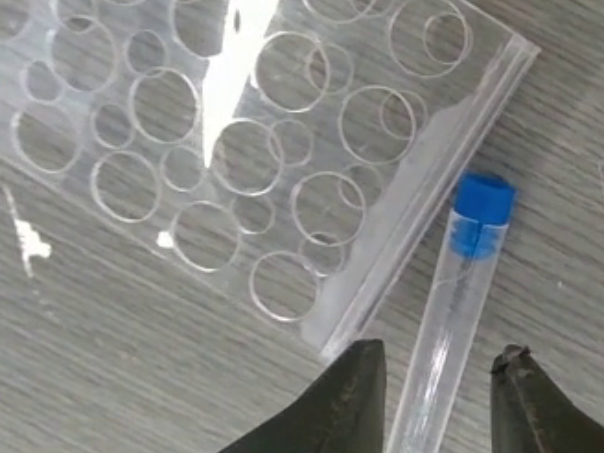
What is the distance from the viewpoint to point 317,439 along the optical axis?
3.81 inches

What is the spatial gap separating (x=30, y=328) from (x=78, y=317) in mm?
15

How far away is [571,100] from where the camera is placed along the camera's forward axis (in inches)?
6.69

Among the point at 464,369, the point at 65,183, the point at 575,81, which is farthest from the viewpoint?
the point at 65,183

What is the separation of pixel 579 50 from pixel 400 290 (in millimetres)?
69

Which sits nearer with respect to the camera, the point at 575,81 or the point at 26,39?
the point at 575,81

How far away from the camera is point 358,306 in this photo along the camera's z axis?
0.195m

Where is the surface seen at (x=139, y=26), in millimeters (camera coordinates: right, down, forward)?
(-36, -46, 195)

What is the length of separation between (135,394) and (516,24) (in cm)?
13.6

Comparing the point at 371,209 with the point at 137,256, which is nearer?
the point at 371,209

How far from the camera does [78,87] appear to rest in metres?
0.204

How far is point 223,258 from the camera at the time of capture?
0.203 m

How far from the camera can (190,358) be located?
213mm

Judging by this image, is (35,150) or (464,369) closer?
(464,369)

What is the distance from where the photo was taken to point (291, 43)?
0.185 metres

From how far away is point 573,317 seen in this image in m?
0.180

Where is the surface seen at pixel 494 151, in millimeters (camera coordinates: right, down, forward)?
(44, -17, 178)

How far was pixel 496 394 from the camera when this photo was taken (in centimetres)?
13.2

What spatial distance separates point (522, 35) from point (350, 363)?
0.085 m

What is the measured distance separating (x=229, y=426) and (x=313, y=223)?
0.202 feet

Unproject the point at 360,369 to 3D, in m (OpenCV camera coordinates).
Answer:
(0.010, 0.023, 0.126)

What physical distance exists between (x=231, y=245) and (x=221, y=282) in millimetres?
10

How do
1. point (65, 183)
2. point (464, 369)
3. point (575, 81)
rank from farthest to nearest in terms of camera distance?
point (65, 183) → point (464, 369) → point (575, 81)
